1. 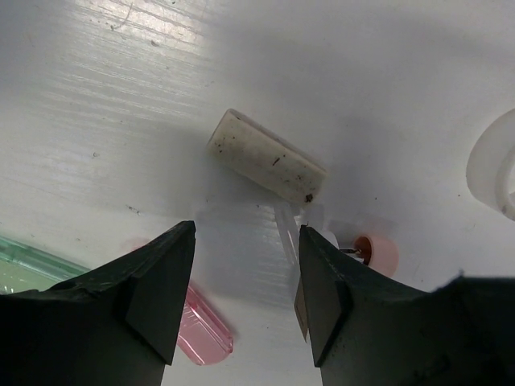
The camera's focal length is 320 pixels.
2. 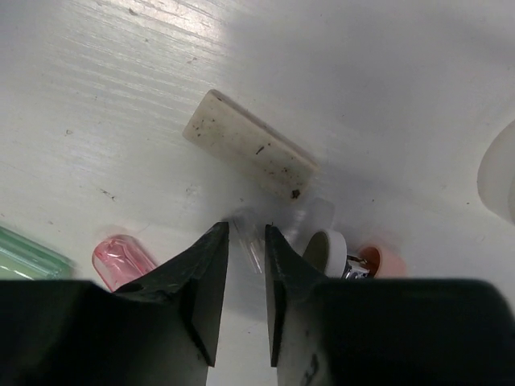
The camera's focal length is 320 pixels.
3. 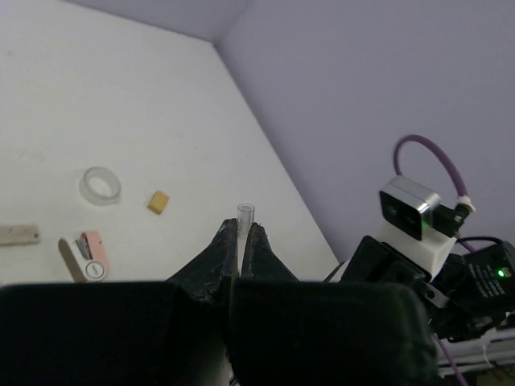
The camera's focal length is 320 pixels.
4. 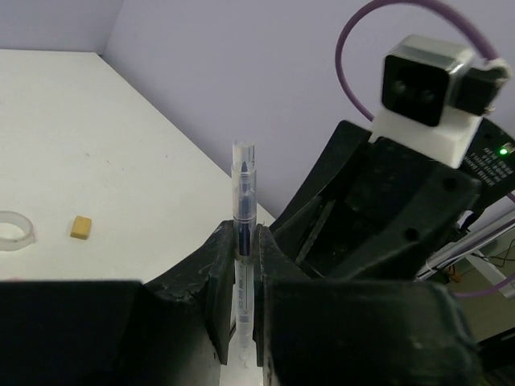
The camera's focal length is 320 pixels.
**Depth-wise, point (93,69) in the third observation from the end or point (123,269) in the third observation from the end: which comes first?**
point (93,69) in the third observation from the end

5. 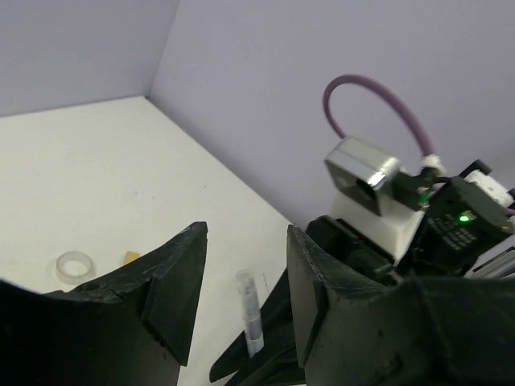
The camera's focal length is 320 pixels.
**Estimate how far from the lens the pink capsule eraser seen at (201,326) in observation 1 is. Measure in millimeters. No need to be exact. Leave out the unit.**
178

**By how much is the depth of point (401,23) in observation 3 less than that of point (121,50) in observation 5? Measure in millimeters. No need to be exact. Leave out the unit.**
120

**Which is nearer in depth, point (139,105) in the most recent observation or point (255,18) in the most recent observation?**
point (255,18) in the most recent observation

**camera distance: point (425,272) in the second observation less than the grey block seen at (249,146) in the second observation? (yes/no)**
no

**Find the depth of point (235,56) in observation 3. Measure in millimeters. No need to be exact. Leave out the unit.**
887

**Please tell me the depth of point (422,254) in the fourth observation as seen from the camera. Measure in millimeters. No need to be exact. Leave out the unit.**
163

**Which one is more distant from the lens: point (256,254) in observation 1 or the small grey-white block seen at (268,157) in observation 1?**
point (256,254) in observation 1

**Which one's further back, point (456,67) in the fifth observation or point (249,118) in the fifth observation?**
point (249,118) in the fifth observation

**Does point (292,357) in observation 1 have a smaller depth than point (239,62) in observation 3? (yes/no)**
yes

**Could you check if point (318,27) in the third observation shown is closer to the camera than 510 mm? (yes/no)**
no

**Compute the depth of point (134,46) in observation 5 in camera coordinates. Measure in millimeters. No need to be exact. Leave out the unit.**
797

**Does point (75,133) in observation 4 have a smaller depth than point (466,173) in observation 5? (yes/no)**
no

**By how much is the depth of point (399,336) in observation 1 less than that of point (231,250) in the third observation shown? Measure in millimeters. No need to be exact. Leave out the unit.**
58

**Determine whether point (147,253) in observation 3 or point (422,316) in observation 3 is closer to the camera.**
point (422,316) in observation 3

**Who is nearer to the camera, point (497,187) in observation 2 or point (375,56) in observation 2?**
point (375,56) in observation 2

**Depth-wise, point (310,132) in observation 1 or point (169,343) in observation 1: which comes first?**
point (169,343) in observation 1

